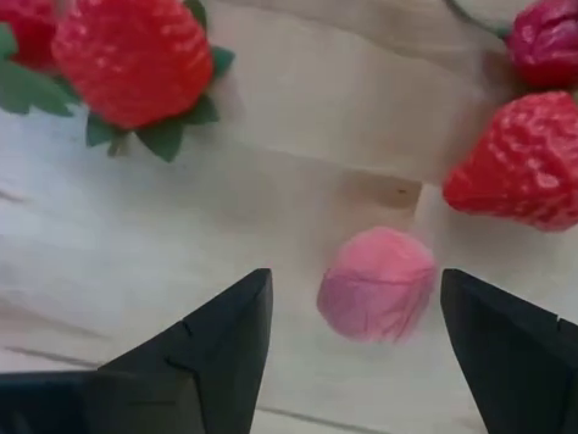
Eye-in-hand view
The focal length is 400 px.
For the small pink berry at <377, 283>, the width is 2.7 centimeters.
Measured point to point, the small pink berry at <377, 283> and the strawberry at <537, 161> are 4.6 centimeters apart.
